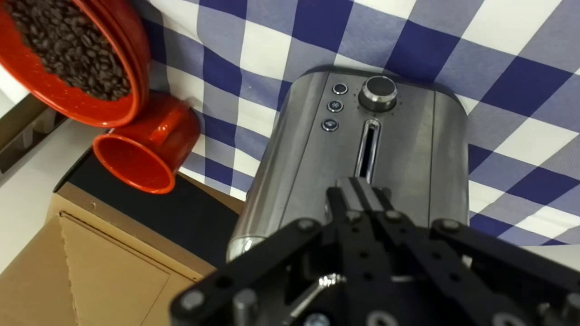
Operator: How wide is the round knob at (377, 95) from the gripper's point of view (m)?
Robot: roughly 0.026m
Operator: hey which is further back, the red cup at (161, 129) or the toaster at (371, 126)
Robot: the red cup
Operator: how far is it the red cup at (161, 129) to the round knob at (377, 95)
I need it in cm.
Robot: roughly 21.8cm
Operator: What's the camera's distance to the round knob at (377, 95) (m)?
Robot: roughly 0.239m
